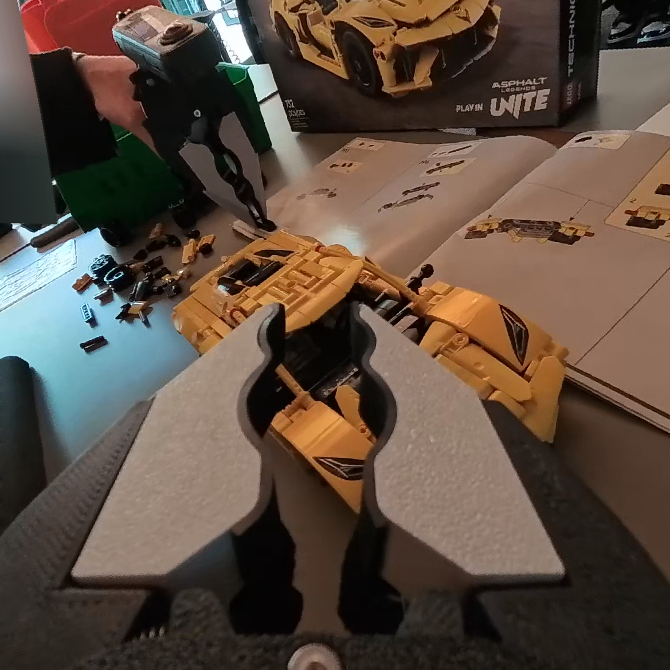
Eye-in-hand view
- 3D dist the manual near <666, 282> to the yellow car near <464, 319>: 11.8 centimetres
- distance from the spot at <361, 287> to the spot at <432, 365>: 17.9 centimetres
- Euclidean distance the spot at <373, 39> to the spot at <126, 159>: 32.5 centimetres
- farther from lens, the spot at <373, 39> or the manual near <666, 282>: The spot at <373, 39>
- Euclidean distance the spot at <121, 25> to the spot at <105, 371>: 27.4 centimetres
